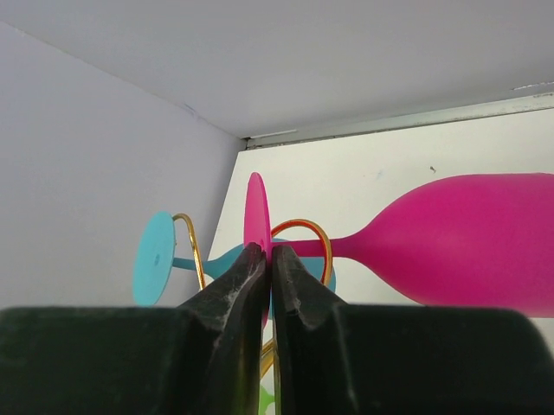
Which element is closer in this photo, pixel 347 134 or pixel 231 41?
pixel 231 41

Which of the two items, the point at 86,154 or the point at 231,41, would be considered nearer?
the point at 231,41

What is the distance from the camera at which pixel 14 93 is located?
0.61 m

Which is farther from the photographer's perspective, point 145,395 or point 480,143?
point 480,143

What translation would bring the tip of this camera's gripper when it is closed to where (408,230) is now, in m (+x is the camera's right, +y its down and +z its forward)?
(0.068, -0.006, 0.017)

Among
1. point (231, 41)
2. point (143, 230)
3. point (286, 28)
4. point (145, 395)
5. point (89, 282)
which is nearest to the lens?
point (145, 395)

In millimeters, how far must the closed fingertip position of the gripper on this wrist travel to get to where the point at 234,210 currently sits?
691

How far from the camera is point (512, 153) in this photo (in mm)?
415

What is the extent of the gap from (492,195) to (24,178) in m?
0.74

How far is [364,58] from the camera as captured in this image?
0.46 m

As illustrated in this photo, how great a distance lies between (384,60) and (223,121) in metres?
0.47

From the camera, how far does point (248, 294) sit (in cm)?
8.6

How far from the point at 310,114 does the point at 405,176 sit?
0.25 metres

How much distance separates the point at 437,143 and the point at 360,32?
19.8 centimetres

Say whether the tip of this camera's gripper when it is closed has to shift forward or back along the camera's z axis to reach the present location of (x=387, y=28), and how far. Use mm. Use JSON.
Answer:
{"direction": "forward", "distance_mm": 244}

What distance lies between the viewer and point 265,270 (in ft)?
0.37

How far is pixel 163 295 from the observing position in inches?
32.40

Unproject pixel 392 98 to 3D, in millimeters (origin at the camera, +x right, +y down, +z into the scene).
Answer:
(190, -172, 547)

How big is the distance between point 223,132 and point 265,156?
0.540 feet

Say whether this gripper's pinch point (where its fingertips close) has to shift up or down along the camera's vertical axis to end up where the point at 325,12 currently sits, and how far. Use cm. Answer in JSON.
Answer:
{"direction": "up", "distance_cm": 24.3}

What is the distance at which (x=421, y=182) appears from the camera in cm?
49.2

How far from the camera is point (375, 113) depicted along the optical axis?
60.1cm

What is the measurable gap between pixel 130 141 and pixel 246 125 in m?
0.27

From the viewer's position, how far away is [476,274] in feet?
0.51

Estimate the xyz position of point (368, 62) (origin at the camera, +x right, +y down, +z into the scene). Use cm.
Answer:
(12.9, -19.7, 46.7)

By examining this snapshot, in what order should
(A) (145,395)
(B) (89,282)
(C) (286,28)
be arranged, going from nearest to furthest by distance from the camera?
(A) (145,395) → (C) (286,28) → (B) (89,282)

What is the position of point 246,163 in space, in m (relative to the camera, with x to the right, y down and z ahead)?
(-0.072, -0.104, 0.863)
